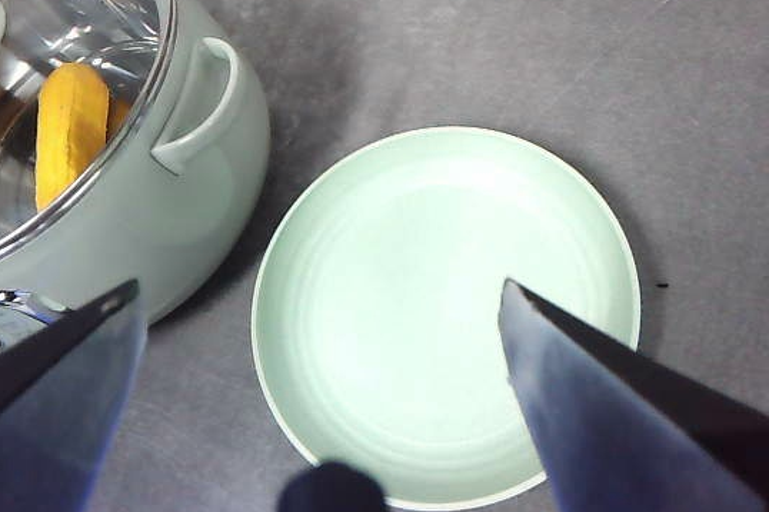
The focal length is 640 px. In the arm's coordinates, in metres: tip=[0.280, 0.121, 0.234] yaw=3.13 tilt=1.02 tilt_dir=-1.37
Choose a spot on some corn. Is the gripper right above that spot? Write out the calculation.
Corn: at (72, 133)
Spot straight below the gripper: (467, 479)
Gap right in the image ≈ -0.209 m
Gap up in the image ≈ 0.195 m
Image right, in the arm's axes = (cos(yaw), sin(yaw)) = (cos(3.13), sin(3.13)) = (-1.000, 0.012)
Image up, in the arm's axes = (-sin(yaw), cos(yaw)) = (-0.012, -1.000)
Move = gap right * image right + gap up * image up = -0.209 * (-1.000, 0.012) + 0.195 * (-0.012, -1.000) = (0.207, -0.198) m
Target = tip + move = (0.280, 0.121) + (0.207, -0.198) = (0.487, -0.077) m
Distance to move = sqrt(0.207^2 + (-0.198)^2) = 0.286 m
Lined up (within 0.02 m)? 0.286 >= 0.02, so no
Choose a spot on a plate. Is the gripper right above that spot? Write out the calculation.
Plate: at (425, 303)
Spot straight below the gripper: (467, 479)
Gap right in the image ≈ -0.012 m
Gap up in the image ≈ 0.089 m
Image right, in the arm's axes = (cos(yaw), sin(yaw)) = (cos(3.13), sin(3.13)) = (-1.000, 0.012)
Image up, in the arm's axes = (-sin(yaw), cos(yaw)) = (-0.012, -1.000)
Move = gap right * image right + gap up * image up = -0.012 * (-1.000, 0.012) + 0.089 * (-0.012, -1.000) = (0.011, -0.089) m
Target = tip + move = (0.280, 0.121) + (0.011, -0.089) = (0.291, 0.032) m
Distance to move = sqrt(0.011^2 + (-0.089)^2) = 0.090 m
Lined up (within 0.02 m)? 0.090 >= 0.02, so no
